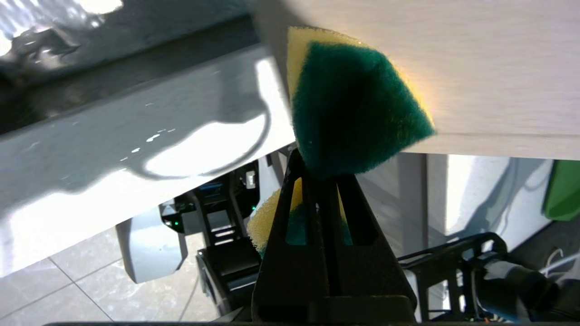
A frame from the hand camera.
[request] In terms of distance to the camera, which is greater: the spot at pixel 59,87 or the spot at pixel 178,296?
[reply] The spot at pixel 178,296
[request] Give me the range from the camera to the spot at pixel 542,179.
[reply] About 58.4 cm
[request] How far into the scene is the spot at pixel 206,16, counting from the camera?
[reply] About 42.9 cm
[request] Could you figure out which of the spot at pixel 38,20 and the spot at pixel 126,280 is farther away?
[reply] The spot at pixel 126,280
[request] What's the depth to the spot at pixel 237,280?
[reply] About 50.9 cm
